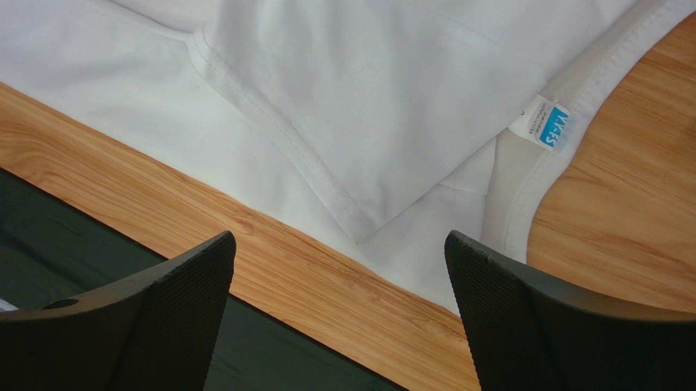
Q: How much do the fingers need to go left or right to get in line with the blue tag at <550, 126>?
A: 4.6 in to the right, more or less.
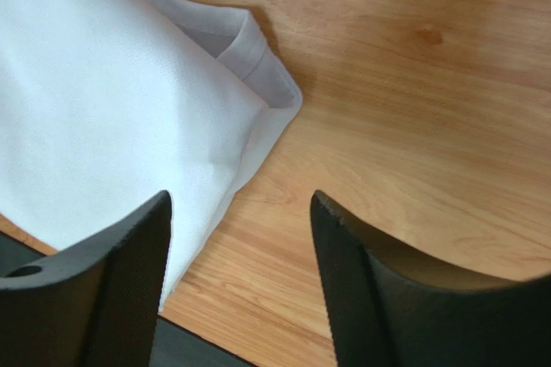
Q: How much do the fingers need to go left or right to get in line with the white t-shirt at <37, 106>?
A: 4.5 in to the left, more or less.
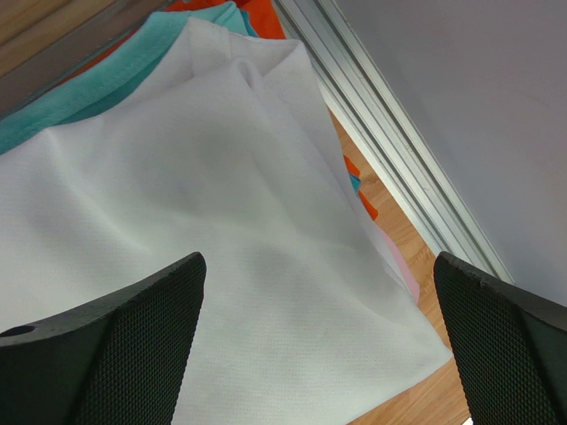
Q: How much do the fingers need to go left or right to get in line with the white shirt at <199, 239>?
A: 2.3 in to the left, more or less.
